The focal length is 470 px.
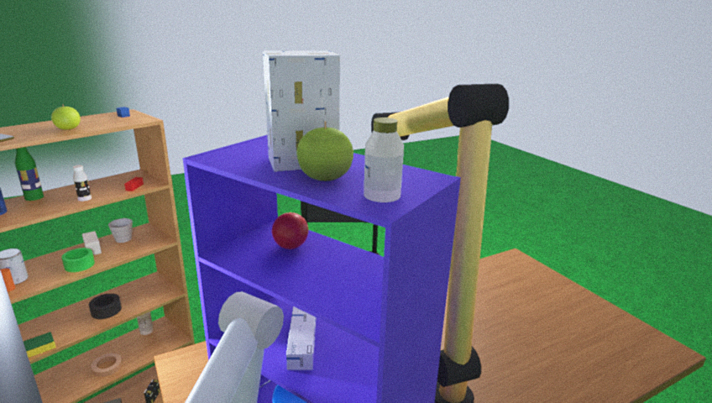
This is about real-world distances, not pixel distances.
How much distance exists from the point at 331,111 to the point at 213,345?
527 millimetres

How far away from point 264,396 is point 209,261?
371 mm

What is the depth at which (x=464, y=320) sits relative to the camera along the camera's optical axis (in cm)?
89.1

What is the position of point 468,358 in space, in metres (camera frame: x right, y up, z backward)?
(0.223, -0.311, -0.926)

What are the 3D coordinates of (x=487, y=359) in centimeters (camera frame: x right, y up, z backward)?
(31.9, -38.4, -113.1)

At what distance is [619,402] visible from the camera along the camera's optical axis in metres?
1.017

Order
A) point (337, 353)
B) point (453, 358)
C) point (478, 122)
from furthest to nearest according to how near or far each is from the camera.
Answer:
point (453, 358) > point (337, 353) > point (478, 122)

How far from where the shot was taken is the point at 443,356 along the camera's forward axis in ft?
3.052

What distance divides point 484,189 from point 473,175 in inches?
1.48

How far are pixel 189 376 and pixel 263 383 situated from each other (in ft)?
0.572

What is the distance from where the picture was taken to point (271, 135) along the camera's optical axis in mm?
695

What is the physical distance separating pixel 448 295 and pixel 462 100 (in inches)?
14.73

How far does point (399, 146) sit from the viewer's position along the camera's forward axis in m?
0.589

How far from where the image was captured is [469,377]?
932 mm

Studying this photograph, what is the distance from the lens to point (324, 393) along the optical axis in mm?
777

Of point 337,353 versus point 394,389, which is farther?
point 337,353

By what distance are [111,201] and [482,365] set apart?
1.397 metres

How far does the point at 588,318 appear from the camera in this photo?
1290 mm

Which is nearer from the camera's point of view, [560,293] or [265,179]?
[265,179]

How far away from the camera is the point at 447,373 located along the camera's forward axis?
91.2 centimetres

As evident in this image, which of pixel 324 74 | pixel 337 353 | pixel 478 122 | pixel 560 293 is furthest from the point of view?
pixel 560 293

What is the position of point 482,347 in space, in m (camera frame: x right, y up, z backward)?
(0.318, -0.366, -1.172)
